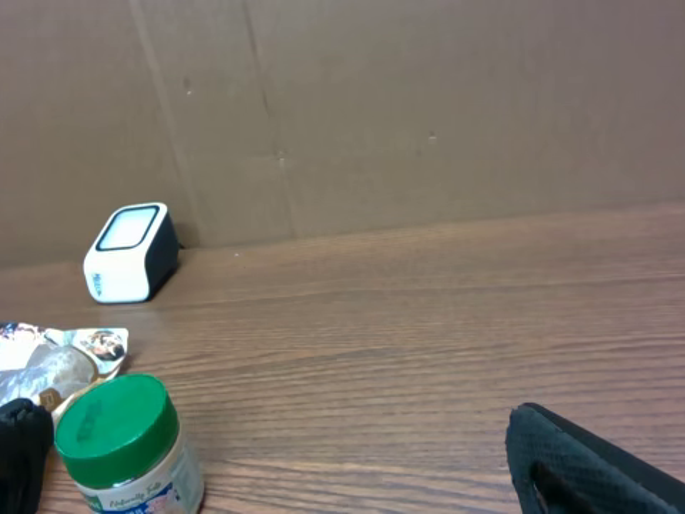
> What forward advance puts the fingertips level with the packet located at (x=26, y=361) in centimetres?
roughly 25.2 cm
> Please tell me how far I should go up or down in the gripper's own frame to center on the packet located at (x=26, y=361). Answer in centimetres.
down: 18.0 cm
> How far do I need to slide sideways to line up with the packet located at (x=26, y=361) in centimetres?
left: 22.9 cm
